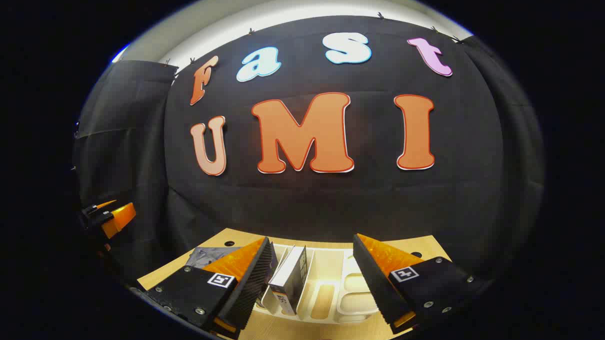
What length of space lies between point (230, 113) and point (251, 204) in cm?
46.1

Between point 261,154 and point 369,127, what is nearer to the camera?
point 369,127

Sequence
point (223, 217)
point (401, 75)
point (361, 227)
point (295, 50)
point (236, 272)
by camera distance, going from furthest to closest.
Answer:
point (223, 217) → point (361, 227) → point (295, 50) → point (401, 75) → point (236, 272)

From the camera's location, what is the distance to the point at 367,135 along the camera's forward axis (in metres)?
0.475

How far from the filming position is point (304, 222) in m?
0.656

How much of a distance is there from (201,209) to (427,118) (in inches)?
47.90

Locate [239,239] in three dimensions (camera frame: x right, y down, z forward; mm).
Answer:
(-332, 410, 721)

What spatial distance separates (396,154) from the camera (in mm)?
467

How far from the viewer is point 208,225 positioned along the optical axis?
0.838m

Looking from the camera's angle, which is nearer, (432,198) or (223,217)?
(432,198)

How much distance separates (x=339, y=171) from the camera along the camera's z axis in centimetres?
53.8

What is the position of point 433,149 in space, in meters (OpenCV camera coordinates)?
(0.457, -0.085, 0.417)

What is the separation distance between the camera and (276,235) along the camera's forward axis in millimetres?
720

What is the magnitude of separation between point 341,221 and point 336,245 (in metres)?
0.155

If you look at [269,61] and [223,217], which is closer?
[269,61]

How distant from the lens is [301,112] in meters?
0.507

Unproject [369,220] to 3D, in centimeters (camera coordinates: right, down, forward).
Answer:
(27.0, 23.3, 58.4)

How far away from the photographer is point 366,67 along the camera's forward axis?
41.1 centimetres

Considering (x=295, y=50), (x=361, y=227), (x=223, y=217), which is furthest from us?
(x=223, y=217)

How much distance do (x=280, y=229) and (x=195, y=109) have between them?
81.1cm

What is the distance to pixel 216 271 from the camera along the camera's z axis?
75mm

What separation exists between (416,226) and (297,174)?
587 millimetres

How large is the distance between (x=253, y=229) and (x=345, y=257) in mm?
560
